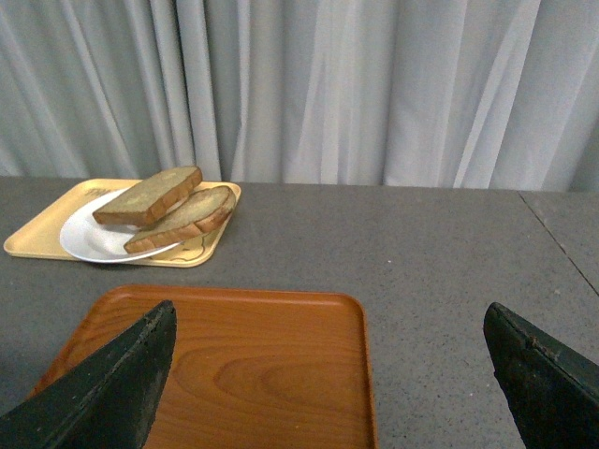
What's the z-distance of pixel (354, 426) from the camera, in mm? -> ~313 mm.
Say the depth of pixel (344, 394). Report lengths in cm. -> ~33.7 cm.
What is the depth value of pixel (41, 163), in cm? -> ~72.1 cm.
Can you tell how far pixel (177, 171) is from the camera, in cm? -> ~58.9 cm.
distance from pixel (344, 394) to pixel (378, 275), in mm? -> ~176 mm.
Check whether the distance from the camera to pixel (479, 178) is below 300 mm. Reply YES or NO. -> NO.
